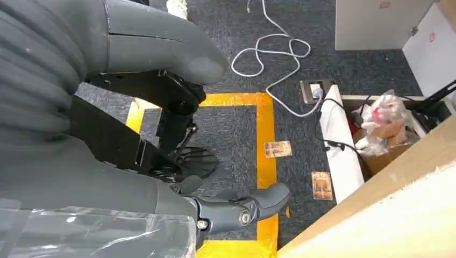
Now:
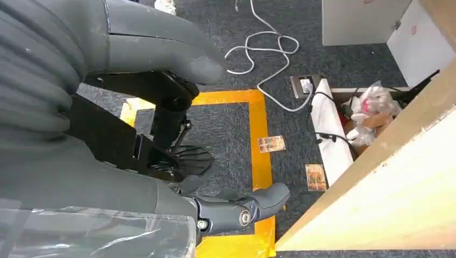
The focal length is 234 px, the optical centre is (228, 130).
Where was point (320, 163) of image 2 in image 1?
[327, 171]
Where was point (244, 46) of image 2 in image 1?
[255, 48]
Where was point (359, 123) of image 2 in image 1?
[369, 132]
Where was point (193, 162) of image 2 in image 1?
[198, 163]
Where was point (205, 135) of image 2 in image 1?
[211, 137]
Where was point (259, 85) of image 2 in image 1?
[268, 89]
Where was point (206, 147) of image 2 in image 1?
[212, 149]
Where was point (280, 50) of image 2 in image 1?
[291, 53]
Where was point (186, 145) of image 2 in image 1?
[192, 146]
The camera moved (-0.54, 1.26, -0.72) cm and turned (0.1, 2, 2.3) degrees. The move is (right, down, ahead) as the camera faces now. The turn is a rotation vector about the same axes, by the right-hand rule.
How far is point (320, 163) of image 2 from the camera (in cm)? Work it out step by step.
Match in image 1: (327, 171)
Lens distortion: small
Without the rotation = (327, 171) rotated by (-0.1, -2, -2.3) degrees = (319, 167)
Disparity in y = 167 − 163 = 4 px, too small to triangulate
Estimated depth ≈ 81.2 cm
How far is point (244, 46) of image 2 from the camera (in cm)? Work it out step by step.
Match in image 1: (255, 48)
Lens distortion: small
Without the rotation = (255, 48) rotated by (-0.1, -2, -2.3) degrees = (243, 48)
Disparity in y = 48 − 46 = 2 px, too small to triangulate
Estimated depth ≈ 111.1 cm
